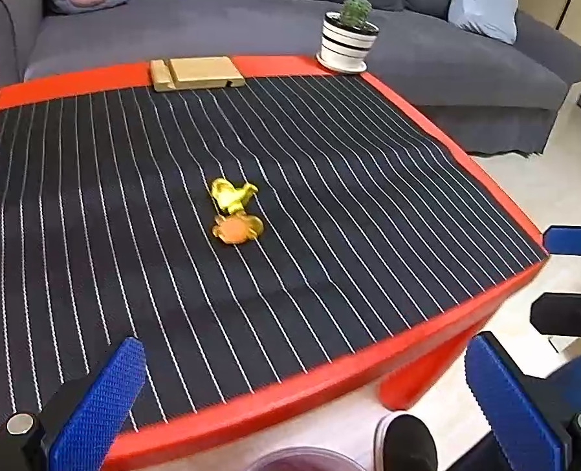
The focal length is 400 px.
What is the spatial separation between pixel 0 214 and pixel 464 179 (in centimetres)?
53.1

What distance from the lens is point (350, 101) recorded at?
568 millimetres

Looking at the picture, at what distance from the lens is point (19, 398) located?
0.203 metres

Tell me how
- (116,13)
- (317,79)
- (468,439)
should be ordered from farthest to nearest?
(116,13) > (468,439) > (317,79)

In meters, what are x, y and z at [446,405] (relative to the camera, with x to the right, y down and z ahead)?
(0.332, 0.367, 0.752)

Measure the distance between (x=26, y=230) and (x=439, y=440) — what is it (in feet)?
2.579

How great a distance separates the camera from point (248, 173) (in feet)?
1.304

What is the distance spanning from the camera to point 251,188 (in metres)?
0.349

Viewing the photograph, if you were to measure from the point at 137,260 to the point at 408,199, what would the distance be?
0.288 meters

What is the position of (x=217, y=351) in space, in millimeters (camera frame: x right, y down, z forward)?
(-50, 80, 263)

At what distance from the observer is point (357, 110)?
55.4 cm

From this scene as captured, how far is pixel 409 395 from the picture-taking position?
686 mm

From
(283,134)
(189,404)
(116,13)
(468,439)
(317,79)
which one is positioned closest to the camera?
(189,404)

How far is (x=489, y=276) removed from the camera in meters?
0.366

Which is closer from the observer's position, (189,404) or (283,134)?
(189,404)

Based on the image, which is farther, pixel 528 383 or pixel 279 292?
pixel 279 292

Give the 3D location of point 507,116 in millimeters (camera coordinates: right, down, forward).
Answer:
(876, -482, 1388)

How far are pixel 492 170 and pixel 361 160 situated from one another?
1.278 m

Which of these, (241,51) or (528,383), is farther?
(241,51)

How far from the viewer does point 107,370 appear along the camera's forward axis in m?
0.090

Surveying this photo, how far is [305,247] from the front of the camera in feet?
1.141

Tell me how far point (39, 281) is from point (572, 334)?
0.342m

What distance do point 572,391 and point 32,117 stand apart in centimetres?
66.6
